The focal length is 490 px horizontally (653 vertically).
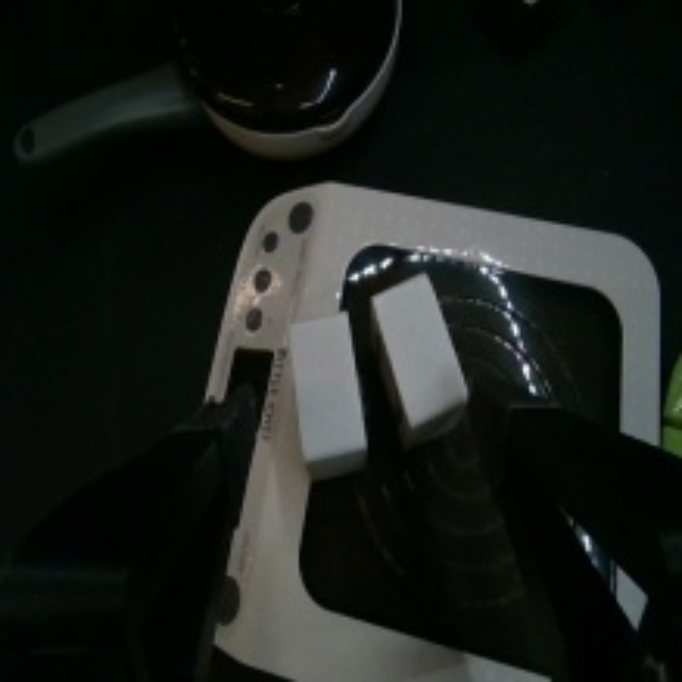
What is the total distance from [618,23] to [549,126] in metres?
0.069

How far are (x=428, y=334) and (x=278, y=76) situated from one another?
13.1cm

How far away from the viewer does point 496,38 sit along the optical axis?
0.277 m

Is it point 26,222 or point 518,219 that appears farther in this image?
point 26,222

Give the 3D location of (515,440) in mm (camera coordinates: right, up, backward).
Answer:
(41, -18, -115)

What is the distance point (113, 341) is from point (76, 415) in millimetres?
32

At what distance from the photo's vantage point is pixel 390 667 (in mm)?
176

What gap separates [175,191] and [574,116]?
21.6 cm

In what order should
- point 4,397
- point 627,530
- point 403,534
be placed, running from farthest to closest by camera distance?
point 4,397 > point 403,534 > point 627,530

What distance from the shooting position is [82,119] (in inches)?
9.61

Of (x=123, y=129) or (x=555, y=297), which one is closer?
(x=555, y=297)

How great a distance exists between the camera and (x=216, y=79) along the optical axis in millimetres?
239

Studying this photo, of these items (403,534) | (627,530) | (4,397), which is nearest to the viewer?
(627,530)

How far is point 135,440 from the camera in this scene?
230 mm

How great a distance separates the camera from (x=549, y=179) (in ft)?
0.816

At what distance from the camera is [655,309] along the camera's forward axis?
0.199 m

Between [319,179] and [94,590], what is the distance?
0.213 metres

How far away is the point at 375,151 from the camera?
0.859 feet

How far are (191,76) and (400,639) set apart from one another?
21.4 centimetres

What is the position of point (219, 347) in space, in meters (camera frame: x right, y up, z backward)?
(-0.055, -0.002, -0.222)

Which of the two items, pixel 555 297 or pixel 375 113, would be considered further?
pixel 375 113

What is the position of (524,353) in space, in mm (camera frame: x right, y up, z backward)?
(76, -4, -202)

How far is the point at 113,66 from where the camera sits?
29.5cm
